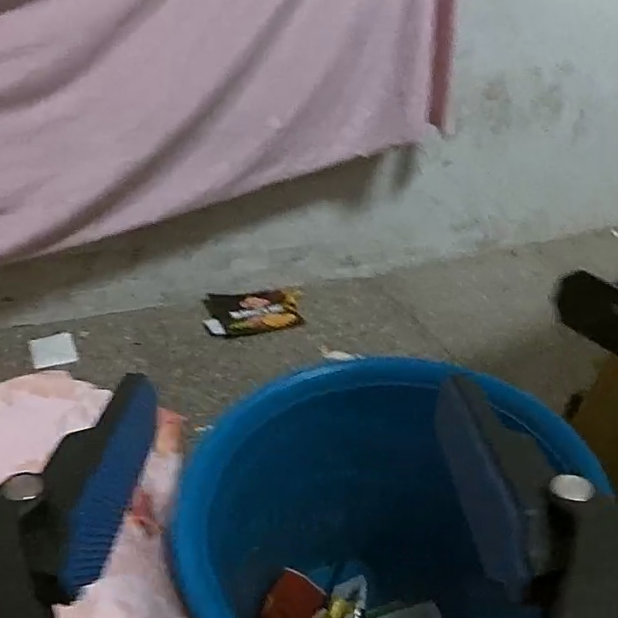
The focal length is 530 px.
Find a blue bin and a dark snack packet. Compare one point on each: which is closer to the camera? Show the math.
Blue bin: at (376, 526), depth ≈ 44.7 cm
Dark snack packet: at (253, 311), depth ≈ 119.6 cm
Comparison: 44.7 < 119.6
Closer: blue bin
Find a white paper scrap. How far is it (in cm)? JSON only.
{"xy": [54, 350], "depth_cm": 101.0}
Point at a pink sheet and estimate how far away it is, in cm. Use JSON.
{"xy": [34, 13], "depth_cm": 76.1}
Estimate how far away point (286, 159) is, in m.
1.05
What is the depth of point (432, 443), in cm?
38.1
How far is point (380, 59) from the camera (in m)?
1.03
